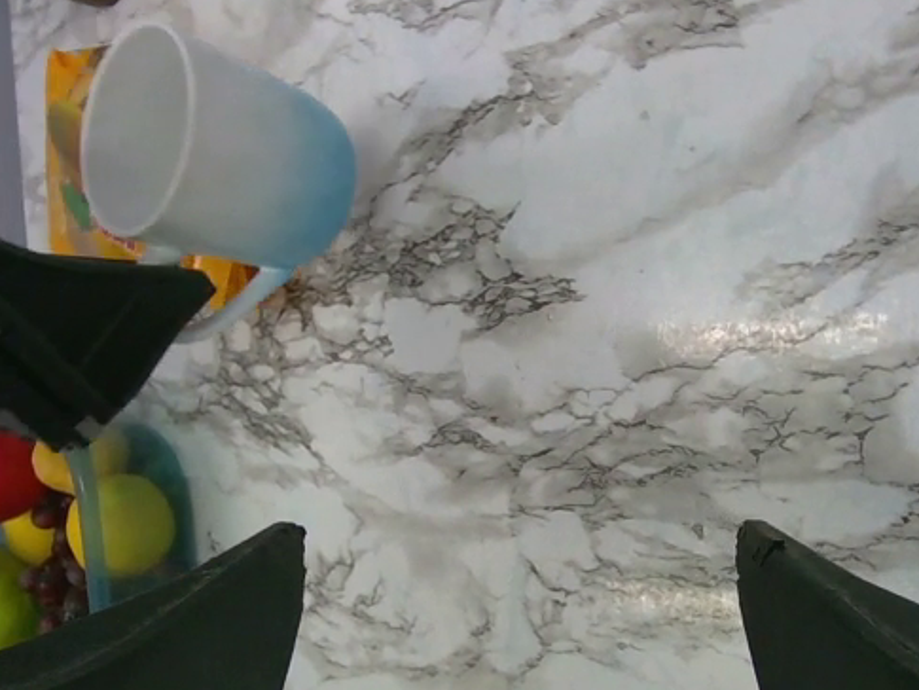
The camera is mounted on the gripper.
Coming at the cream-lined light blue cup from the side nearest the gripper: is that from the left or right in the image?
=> right
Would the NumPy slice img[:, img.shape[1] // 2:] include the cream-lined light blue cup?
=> no
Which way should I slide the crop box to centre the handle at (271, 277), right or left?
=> left
